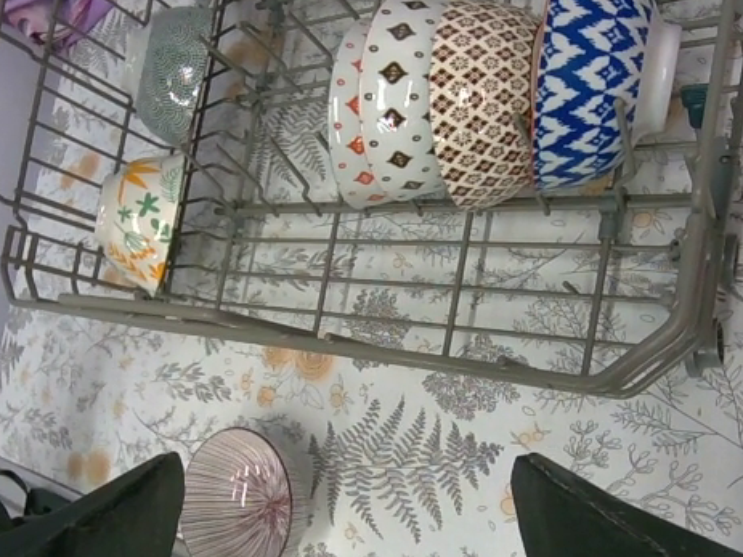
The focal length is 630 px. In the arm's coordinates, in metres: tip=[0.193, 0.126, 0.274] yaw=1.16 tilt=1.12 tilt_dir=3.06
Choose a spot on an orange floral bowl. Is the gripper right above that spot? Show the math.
Orange floral bowl: at (140, 198)
Where the gripper would land: (612, 447)
Error right in the image ~ -0.300 m
Error up in the image ~ 0.189 m
Image right, in the arm's axes = (cos(yaw), sin(yaw)) = (cos(1.16), sin(1.16)) = (0.399, 0.917)
Image up, in the arm's axes = (-sin(yaw), cos(yaw)) = (-0.917, 0.399)
Move = error right * image right + error up * image up = -0.300 * (0.399, 0.917) + 0.189 * (-0.917, 0.399) = (-0.293, -0.200) m
New position = tip + move = (0.193, 0.126) + (-0.293, -0.200) = (-0.100, -0.074) m
Distance to move = sqrt((-0.293)**2 + (-0.200)**2) = 0.355 m
Lined up (within 0.02 m)? 0.355 >= 0.02, so no
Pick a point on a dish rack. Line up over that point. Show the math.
Dish rack: at (557, 291)
Where the gripper would land: (612, 447)
Error right in the image ~ -0.019 m
Error up in the image ~ 0.091 m
Image right, in the arm's axes = (cos(yaw), sin(yaw)) = (cos(1.16), sin(1.16)) = (0.399, 0.917)
Image up, in the arm's axes = (-sin(yaw), cos(yaw)) = (-0.917, 0.399)
Move = error right * image right + error up * image up = -0.019 * (0.399, 0.917) + 0.091 * (-0.917, 0.399) = (-0.091, 0.019) m
New position = tip + move = (0.193, 0.126) + (-0.091, 0.019) = (0.102, 0.145) m
Distance to move = sqrt((-0.091)**2 + 0.019**2) = 0.093 m
Lined up already (within 0.02 m)? 0.093 >= 0.02, so no
